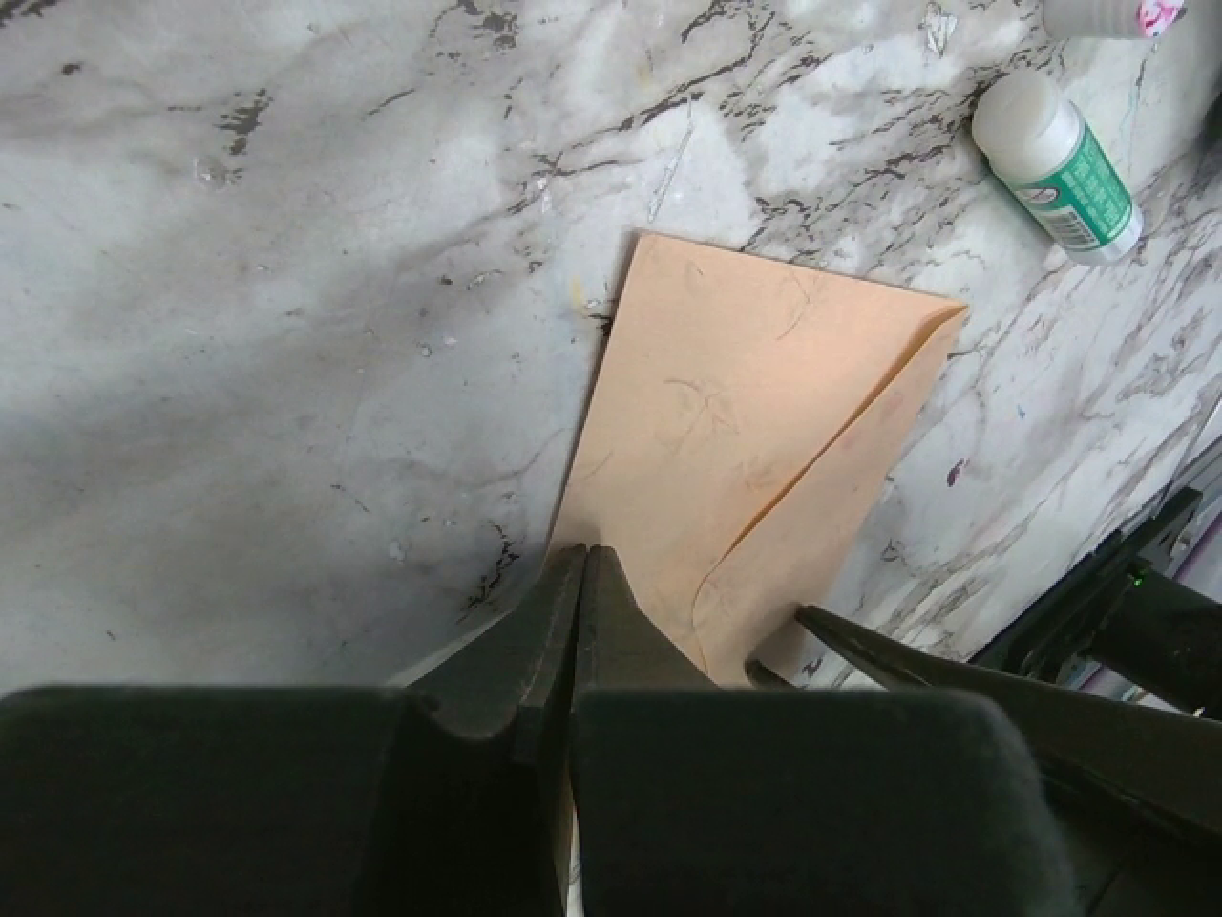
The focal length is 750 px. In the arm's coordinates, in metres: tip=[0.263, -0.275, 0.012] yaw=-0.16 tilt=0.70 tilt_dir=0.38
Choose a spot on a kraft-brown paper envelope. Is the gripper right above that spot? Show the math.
Kraft-brown paper envelope: pixel (760, 390)
Where the gripper would land: (572, 552)
Gap right in the picture ~ 0.048 m
Gap up in the picture ~ 0.023 m
Picture right, in the arm's axes = (cos(yaw), sin(yaw)) = (cos(-0.16), sin(-0.16)) = (0.987, -0.159)
Picture up, in the arm's axes = (-sin(yaw), cos(yaw)) = (0.159, 0.987)
Move = gap right * picture right + gap up * picture up = 0.048 * (0.987, -0.159) + 0.023 * (0.159, 0.987) = (0.051, 0.015) m
Goal = tip + move = (0.263, -0.275) + (0.051, 0.015) = (0.314, -0.260) m
Length of the move = sqrt(0.051**2 + 0.015**2) = 0.053 m
Lined up (within 0.02 m)? 0.053 >= 0.02, so no
